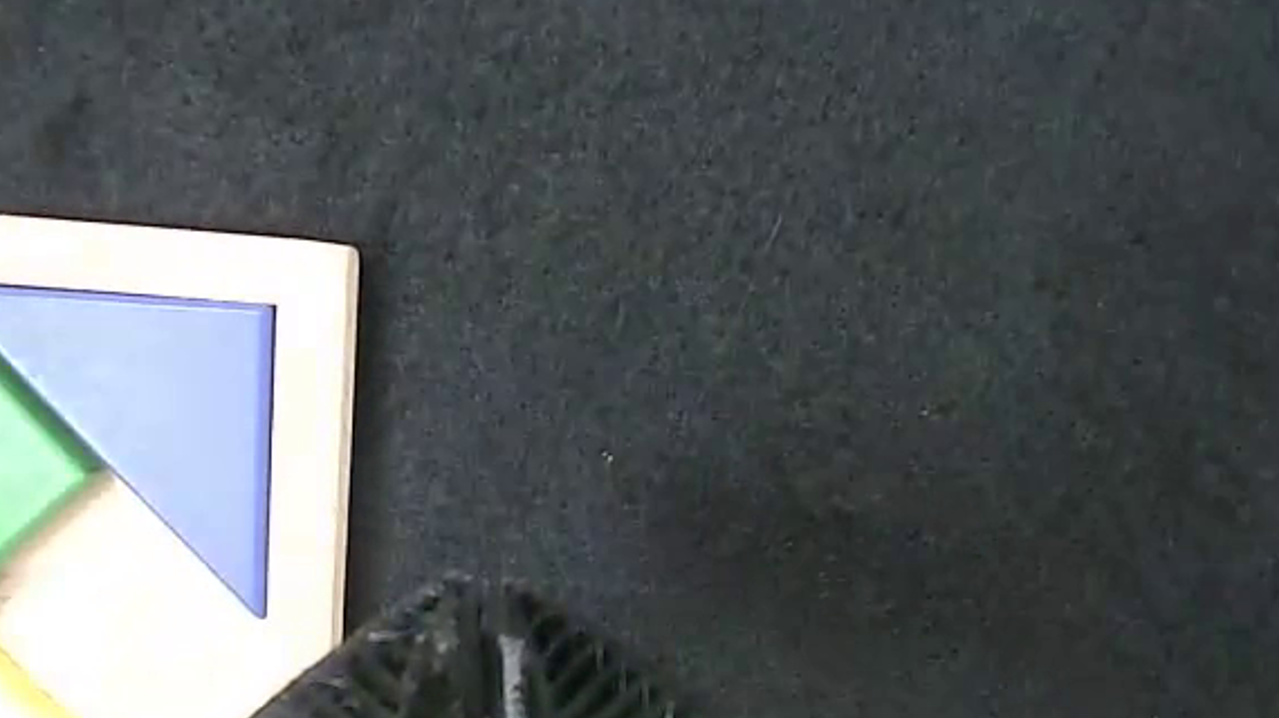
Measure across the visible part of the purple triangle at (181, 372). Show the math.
Physical size ≈ 3.2 cm
Edge pixels: (97, 456), (252, 304)
Size in pixels = √((252 - 97)² + (456 - 304)²) = 217 px
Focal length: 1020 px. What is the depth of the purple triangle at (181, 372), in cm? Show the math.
Distance from the camera = focal length × physical size / size in pixels = 1020 × 3.2 / 217 = 15.0 cm
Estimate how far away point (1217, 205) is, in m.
0.157
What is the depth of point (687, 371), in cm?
15.9
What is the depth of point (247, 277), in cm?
14.5
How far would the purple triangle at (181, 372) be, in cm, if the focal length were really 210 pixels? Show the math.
Distance from the camera = focal length × physical size / size in pixels = 210 × 3.2 / 217 = 3.1 cm
